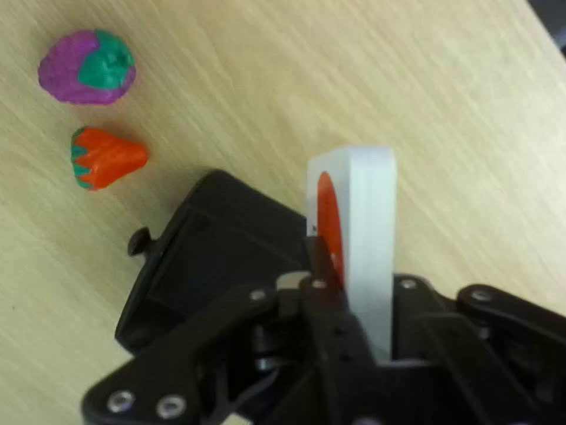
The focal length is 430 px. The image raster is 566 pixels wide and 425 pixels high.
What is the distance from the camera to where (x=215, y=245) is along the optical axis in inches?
13.42

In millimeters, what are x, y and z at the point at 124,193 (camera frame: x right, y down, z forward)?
(-125, -15, 336)

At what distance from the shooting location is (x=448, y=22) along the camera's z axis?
0.262m

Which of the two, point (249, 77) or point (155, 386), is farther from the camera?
point (249, 77)

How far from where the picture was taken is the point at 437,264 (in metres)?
0.326

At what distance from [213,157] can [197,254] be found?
0.083 m

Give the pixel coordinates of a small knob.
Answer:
(140, 241)

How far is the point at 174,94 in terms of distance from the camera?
0.299 m

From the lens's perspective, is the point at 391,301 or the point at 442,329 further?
the point at 391,301

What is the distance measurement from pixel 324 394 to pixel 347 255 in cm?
5.0

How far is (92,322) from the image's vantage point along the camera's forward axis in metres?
0.400

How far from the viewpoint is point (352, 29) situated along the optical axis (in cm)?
26.9

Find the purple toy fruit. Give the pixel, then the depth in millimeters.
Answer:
[69,74], 259 millimeters

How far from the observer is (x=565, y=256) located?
31.0cm

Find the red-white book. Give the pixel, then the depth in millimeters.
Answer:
[373, 218], 119 millimeters

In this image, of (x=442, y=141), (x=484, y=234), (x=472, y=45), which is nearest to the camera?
(x=472, y=45)

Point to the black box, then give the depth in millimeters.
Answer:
(225, 253), 343 millimeters

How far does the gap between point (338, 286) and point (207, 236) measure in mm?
224

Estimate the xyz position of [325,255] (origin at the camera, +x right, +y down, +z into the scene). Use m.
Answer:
(0.014, 0.015, 0.148)

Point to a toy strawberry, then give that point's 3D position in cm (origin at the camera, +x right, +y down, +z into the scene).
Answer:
(108, 156), at (-11.9, -3.8, 29.0)

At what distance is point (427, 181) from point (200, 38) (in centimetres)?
18.0

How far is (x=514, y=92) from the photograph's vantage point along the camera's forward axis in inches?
10.74
